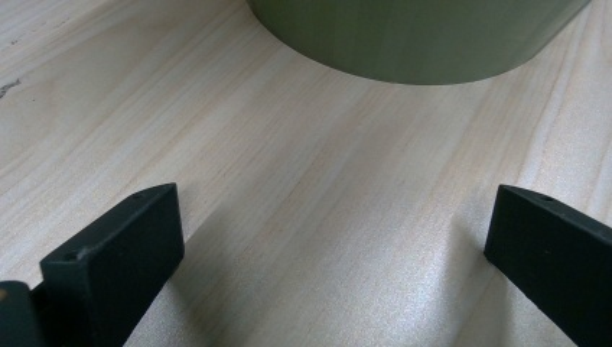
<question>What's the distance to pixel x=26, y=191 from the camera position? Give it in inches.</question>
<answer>Somewhere near 4.2 in.</answer>
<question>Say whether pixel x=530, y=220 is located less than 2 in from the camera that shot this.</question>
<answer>No</answer>
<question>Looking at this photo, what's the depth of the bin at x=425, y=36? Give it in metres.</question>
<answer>Depth: 0.106 m.</answer>
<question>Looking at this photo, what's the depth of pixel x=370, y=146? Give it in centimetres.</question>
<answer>About 11.6 cm from the camera.</answer>
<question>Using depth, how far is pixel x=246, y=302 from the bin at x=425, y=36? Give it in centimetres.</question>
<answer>Estimated: 10.4 cm.</answer>
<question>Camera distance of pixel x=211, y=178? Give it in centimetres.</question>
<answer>Looks like 11.0 cm.</answer>
